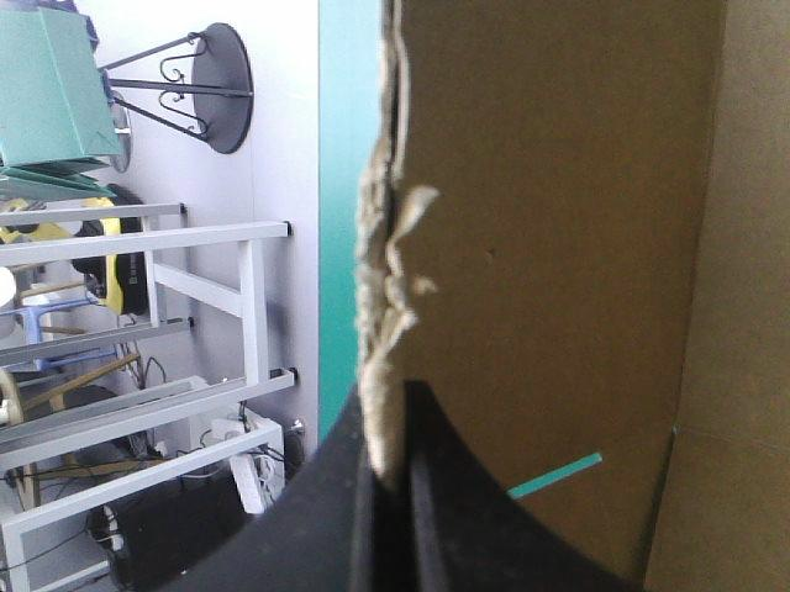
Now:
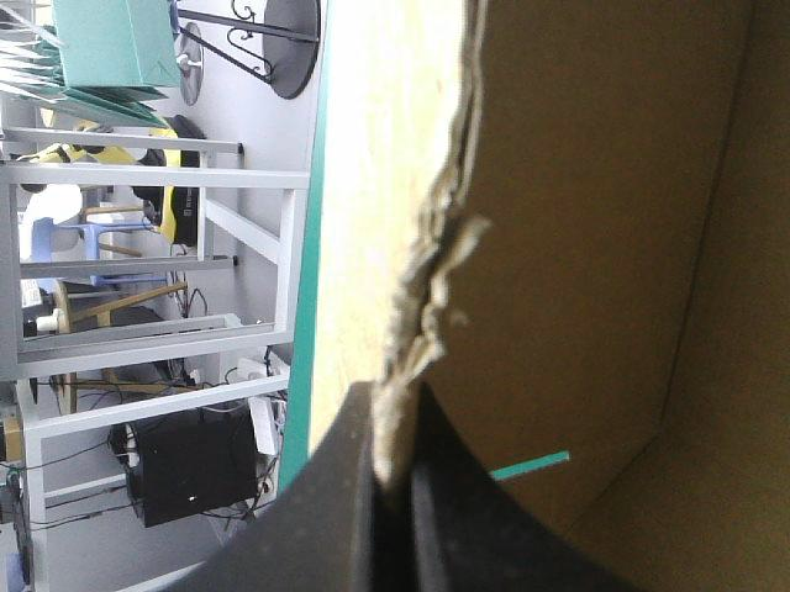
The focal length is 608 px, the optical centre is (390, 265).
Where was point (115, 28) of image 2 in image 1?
[50, 104]
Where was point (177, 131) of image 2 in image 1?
[112, 199]
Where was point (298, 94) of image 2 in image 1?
[237, 147]
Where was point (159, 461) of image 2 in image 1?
[146, 539]
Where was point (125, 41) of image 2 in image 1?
[62, 115]
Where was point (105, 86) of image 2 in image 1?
[44, 162]
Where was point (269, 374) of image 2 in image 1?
[247, 430]
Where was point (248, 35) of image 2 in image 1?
[180, 96]
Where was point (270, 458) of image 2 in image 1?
[259, 516]
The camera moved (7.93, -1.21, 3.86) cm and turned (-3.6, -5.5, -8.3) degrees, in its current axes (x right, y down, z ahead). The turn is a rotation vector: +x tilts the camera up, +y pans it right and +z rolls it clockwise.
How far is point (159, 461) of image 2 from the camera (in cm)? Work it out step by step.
In image 1: (146, 539)
Lens distortion: small
Without the rotation = (146, 539) rotated by (3.6, 5.5, 8.3) degrees = (184, 454)
Parallax in x = 184 - 159 = 25 px
Pixels from centre = 184 - 390 = -206 px
Depth = (focal length * move right - pixels from centre * move ahead) / parallax = (608 * 7.93 - (-206) * 3.86) / 25 = (4821.44 - (-795.16)) / 25 = 5616.6 / 25 = 224.7 cm
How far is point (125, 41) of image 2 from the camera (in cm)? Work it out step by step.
In image 1: (62, 115)
Lens distortion: small
Without the rotation = (62, 115) rotated by (3.6, 5.5, 8.3) degrees = (155, 41)
Parallax in x = 155 - 125 = 30 px
Pixels from centre = 155 - 390 = -235 px
Depth = (focal length * move right - pixels from centre * move ahead) / parallax = (608 * 7.93 - (-235) * 3.86) / 30 = (4821.44 - (-907.1)) / 30 = 5728.54 / 30 = 191.0 cm
